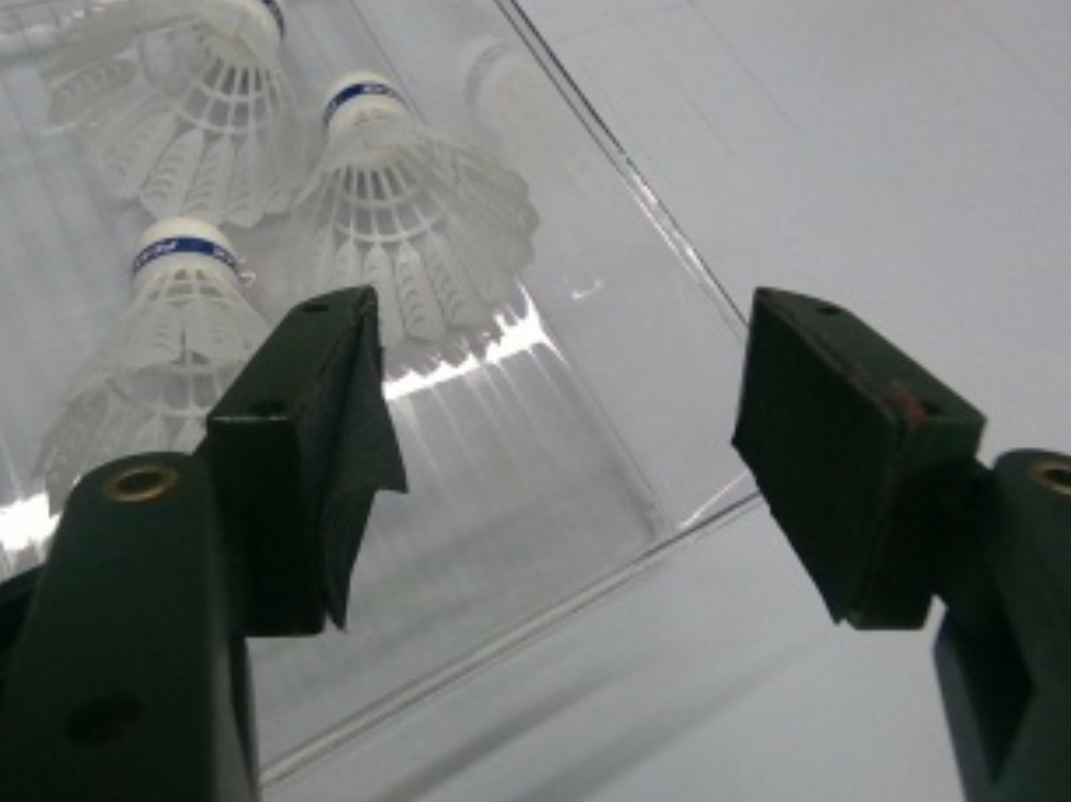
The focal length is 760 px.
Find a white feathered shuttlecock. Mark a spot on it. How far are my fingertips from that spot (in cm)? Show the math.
Where the fingertips would meet: pixel (559, 363), depth ~ 10.8 cm
White feathered shuttlecock: pixel (414, 218), depth ~ 22.2 cm
Ahead = object depth - fingertip depth = 22.2 - 10.8 = 11.4 cm
Right of the fingertips ~ -3.7 cm
Down from the fingertips ~ -4.7 cm
Straight-line distance = sqrt(ahead**2 + right**2 + down**2) = sqrt(11.4**2 + (-3.7)**2 + (-4.7)**2) = 12.9 cm
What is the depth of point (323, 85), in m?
0.250
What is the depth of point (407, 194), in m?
0.220
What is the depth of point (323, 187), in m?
0.205
